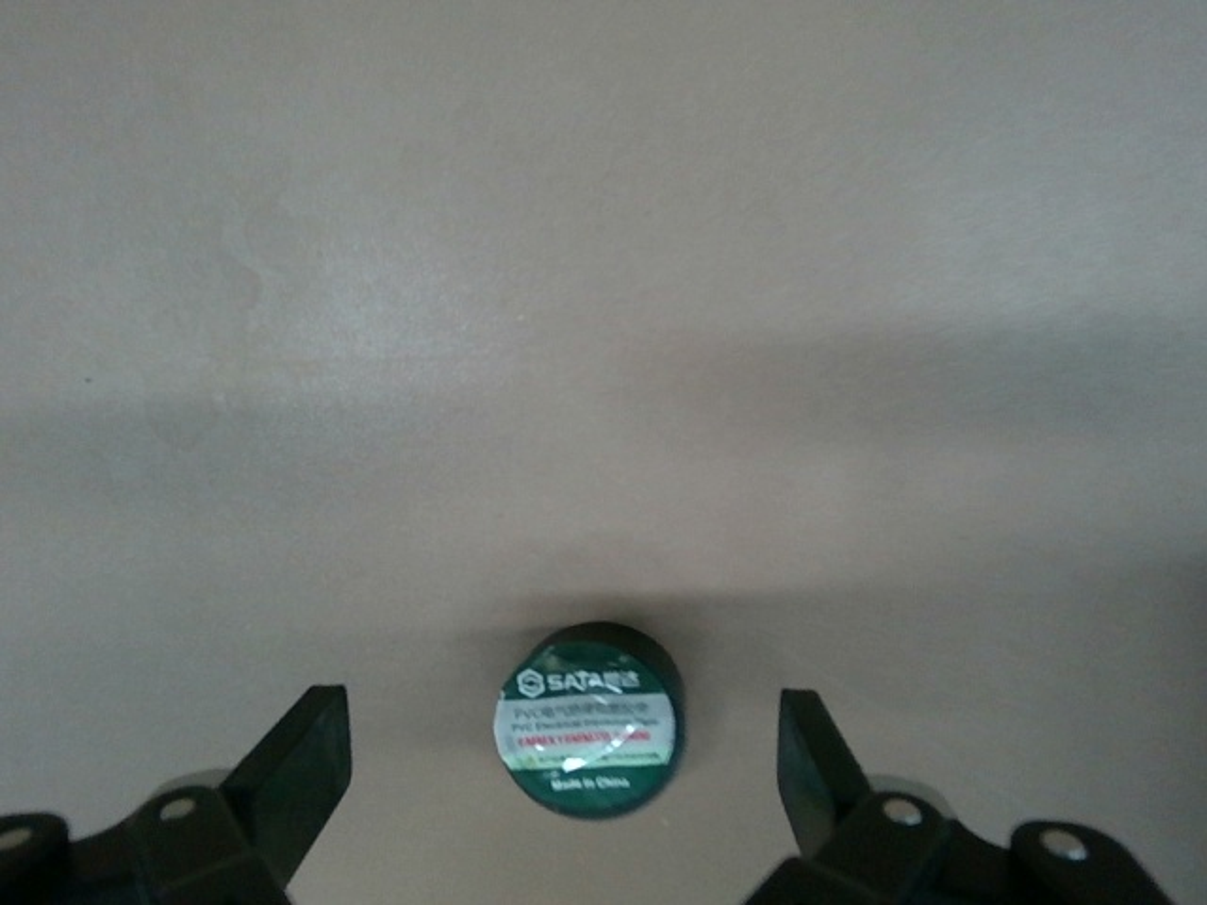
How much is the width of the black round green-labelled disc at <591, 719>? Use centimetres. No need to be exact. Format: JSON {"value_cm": 5}
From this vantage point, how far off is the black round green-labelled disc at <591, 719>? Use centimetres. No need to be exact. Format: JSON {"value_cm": 20}
